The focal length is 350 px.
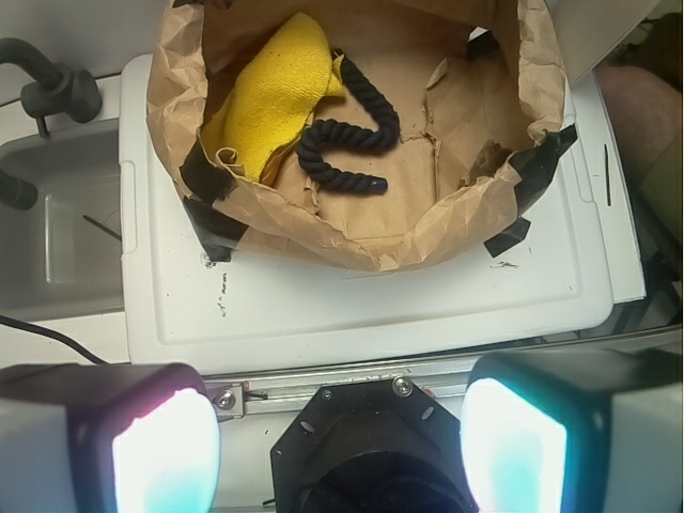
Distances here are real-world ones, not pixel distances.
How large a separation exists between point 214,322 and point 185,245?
0.07 metres

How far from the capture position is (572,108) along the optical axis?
0.31 meters

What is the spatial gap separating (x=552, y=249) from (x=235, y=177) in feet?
0.92

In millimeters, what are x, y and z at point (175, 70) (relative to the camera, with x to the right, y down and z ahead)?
(-89, -114, 202)

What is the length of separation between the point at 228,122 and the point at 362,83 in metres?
0.12

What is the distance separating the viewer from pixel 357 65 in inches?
11.95

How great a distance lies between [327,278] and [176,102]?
0.552ft

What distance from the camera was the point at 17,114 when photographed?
1.248 feet

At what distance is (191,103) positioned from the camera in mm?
198

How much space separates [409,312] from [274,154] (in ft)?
0.57

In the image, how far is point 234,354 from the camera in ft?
0.95

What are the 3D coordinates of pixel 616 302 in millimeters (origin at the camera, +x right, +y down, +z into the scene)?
(266, 38, 303)

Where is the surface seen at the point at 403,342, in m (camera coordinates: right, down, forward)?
(0.065, 0.067, 0.290)

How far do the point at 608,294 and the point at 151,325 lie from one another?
40.1 centimetres

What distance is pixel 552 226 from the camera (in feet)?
1.00

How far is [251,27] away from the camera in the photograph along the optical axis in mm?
276

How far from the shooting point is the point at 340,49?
301 mm

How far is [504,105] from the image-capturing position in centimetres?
26.8
